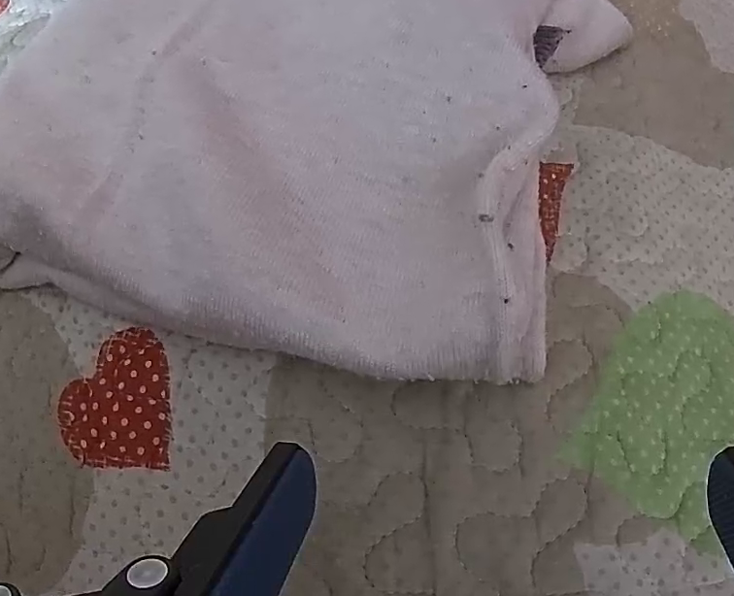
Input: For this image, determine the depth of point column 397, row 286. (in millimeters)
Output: about 147 mm
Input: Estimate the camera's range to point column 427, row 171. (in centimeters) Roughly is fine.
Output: about 16 cm
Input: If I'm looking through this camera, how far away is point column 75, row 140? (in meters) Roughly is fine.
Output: about 0.16 m
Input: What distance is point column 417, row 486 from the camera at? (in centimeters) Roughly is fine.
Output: about 15 cm
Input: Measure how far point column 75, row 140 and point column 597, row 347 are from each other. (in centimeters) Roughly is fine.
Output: about 17 cm
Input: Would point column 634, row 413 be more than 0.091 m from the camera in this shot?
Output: yes
